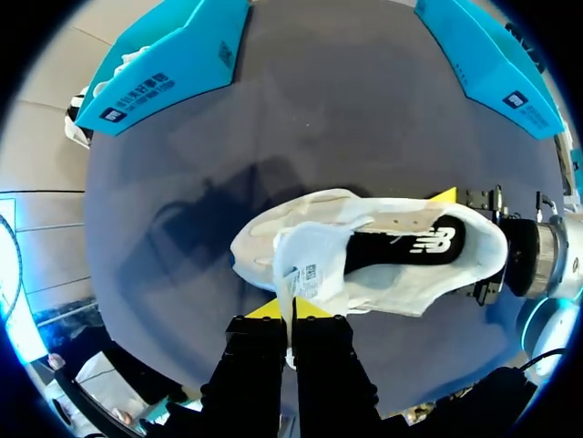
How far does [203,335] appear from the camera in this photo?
0.28m

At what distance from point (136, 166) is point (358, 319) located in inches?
18.58

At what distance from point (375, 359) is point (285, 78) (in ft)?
1.47

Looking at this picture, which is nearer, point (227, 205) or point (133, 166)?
point (227, 205)

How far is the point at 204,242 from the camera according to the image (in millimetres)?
259

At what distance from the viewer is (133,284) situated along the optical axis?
304mm

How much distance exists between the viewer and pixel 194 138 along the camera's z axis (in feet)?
0.83

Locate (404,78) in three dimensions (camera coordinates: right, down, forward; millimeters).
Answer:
(177, -224, 192)

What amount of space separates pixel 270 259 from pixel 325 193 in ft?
0.31

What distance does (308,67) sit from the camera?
0.22 meters

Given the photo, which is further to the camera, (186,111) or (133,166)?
(133,166)

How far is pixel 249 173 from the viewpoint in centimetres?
24.2

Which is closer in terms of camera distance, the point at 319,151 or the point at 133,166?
the point at 319,151

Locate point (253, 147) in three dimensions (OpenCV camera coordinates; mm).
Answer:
(-48, -101, 238)

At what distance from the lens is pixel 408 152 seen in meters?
0.20

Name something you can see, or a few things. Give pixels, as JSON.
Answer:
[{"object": "white sneaker", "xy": [401, 287]}]

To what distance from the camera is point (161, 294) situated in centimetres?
28.6

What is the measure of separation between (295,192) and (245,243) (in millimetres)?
90
